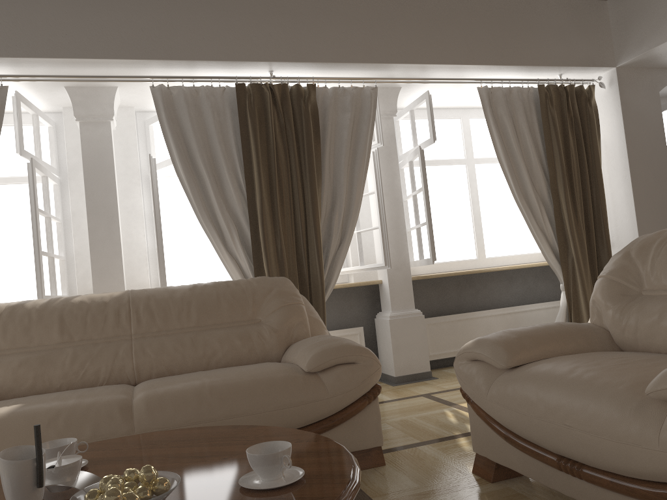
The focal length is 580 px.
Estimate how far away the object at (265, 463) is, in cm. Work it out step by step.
Opposite edges: (248, 460), (291, 460)
Physical span ≈ 9.7 cm
Span in pixels = 291 - 248 = 43 px
Distance from the camera = focal length × physical span / span in pixels = 580 × 9.7 / 43 = 130.8 cm
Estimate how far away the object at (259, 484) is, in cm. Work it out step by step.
Opposite edges: (238, 483), (304, 474)
Physical span ≈ 15.0 cm
Span in pixels = √((304 - 238)² + (483 - 474)²) = 67 px
Distance from the camera = focal length × physical span / span in pixels = 580 × 15.0 / 67 = 129.9 cm
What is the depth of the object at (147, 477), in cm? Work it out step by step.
Opposite edges: (148, 464), (148, 486)
Physical span ≈ 4.8 cm
Span in pixels = 486 - 464 = 22 px
Distance from the camera = focal length × physical span / span in pixels = 580 × 4.8 / 22 = 126.5 cm
